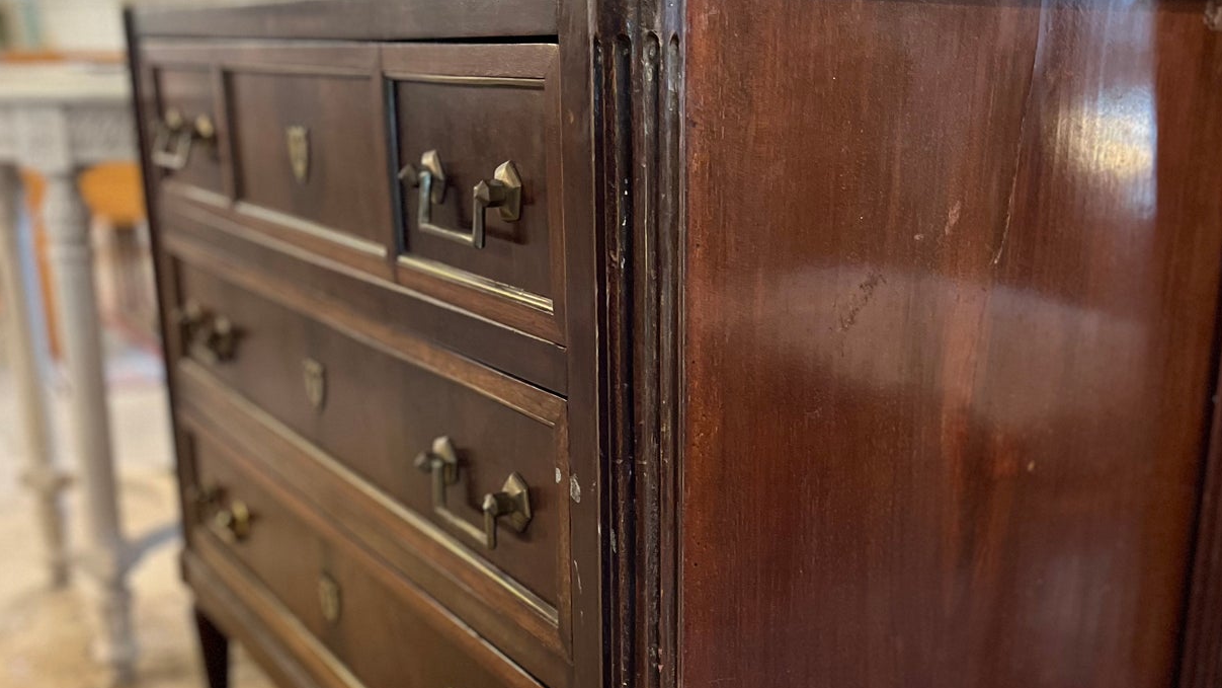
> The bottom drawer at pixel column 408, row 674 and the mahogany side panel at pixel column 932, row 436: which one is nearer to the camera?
mahogany side panel
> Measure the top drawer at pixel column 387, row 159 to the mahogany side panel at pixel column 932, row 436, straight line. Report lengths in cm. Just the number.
49.0
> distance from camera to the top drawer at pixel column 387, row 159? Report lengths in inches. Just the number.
61.9
